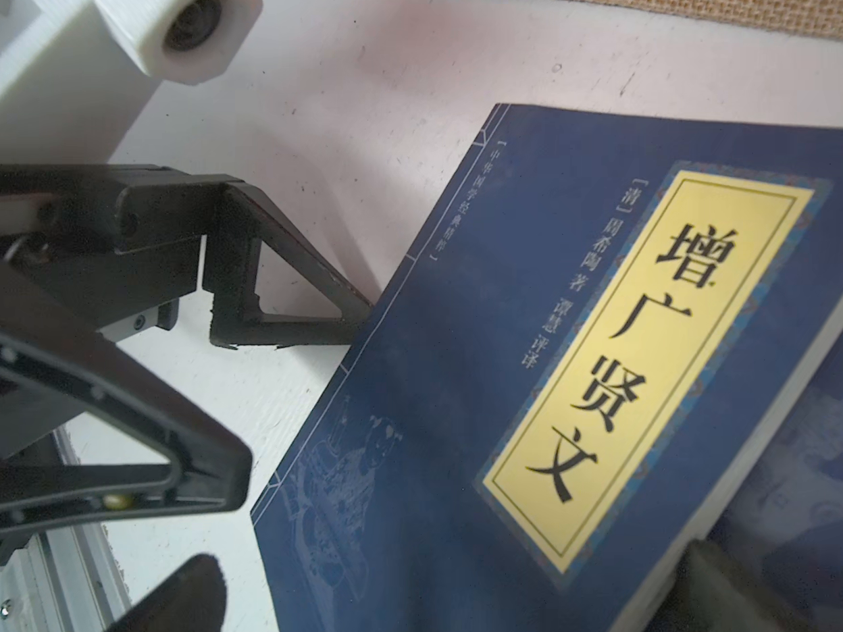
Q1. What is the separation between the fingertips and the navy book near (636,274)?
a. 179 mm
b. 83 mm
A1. b.

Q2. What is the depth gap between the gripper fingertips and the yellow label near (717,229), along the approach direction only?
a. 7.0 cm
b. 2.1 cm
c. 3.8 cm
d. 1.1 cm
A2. c.

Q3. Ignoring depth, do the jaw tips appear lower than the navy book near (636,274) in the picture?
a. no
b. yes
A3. b.

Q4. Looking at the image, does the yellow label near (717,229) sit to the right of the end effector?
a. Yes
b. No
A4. a.

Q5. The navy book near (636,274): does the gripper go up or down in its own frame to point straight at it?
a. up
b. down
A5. a.

